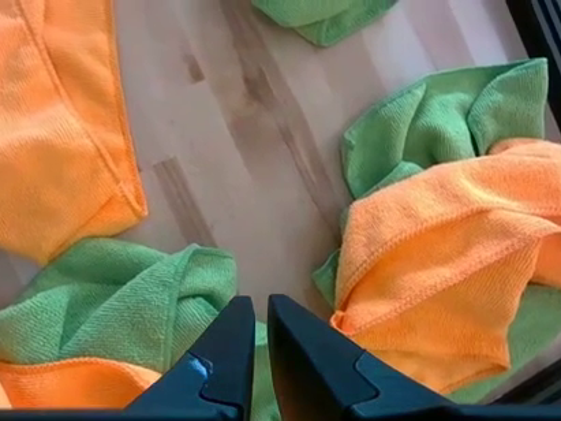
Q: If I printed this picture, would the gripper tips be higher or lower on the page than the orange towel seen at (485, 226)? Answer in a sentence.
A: The gripper tips are lower in the picture.
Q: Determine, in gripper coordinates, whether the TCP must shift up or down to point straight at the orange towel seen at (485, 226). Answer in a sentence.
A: In the gripper's frame, the vertical direction toward the orange towel seen at (485, 226) is down.
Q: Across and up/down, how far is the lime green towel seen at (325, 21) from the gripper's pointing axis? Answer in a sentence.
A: Shift 6.2 cm to the right and 9.5 cm up.
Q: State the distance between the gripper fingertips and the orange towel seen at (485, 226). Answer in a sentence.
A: It's 22.4 cm.
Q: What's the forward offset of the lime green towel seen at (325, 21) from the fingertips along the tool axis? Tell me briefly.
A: 26.8 cm along the approach axis.
